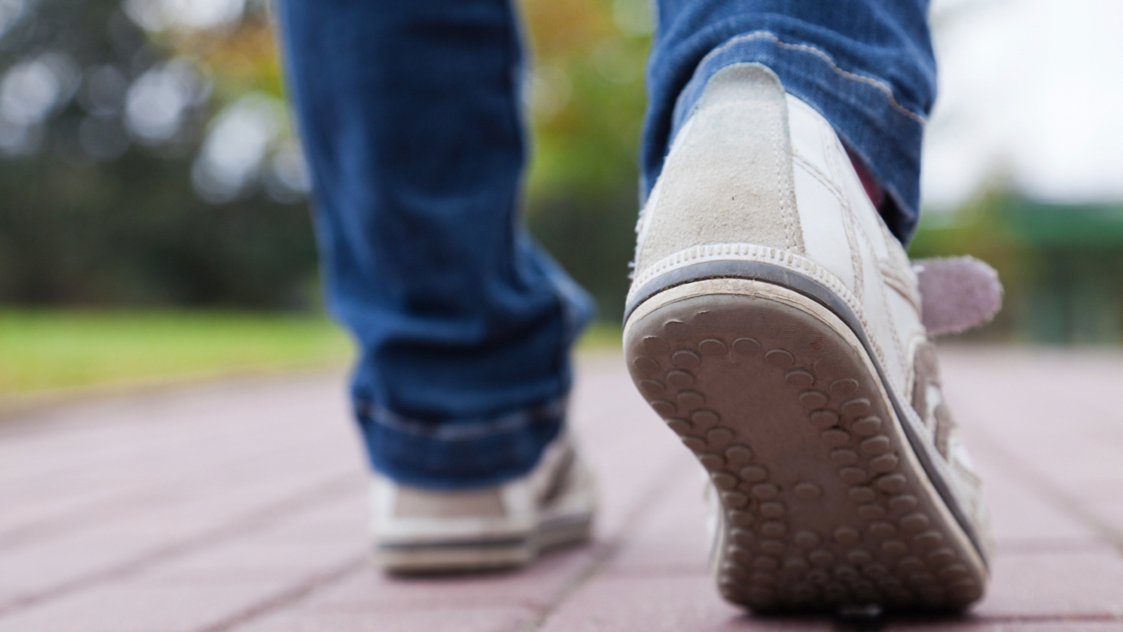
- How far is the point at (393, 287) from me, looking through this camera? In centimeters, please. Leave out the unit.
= 77.0
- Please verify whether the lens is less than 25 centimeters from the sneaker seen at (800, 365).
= No
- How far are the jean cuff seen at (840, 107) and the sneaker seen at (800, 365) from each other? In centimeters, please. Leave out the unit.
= 11.5
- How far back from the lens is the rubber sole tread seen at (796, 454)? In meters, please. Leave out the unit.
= 0.548
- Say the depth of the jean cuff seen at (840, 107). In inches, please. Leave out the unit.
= 22.5
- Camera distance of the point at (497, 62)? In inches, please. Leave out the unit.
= 30.7
